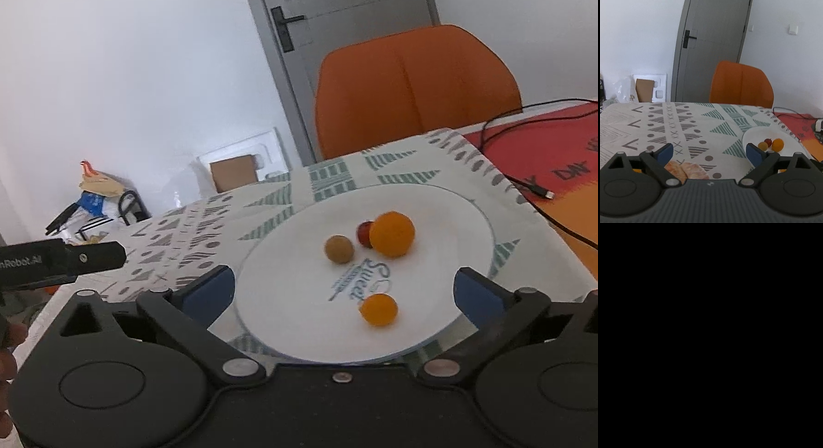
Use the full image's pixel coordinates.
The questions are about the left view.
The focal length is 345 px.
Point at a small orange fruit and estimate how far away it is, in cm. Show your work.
Pixel: (377, 311)
Edge pixels: (363, 318), (396, 302)
Span in the image = √((396 - 363)² + (318 - 302)²) = 37 px
True span ≈ 2.5 cm
Distance from the camera = focal length · true span / span in the image = 345 · 2.5 / 37 = 23.3 cm
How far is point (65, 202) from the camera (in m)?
1.745
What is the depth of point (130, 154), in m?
1.695
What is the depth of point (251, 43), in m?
1.543
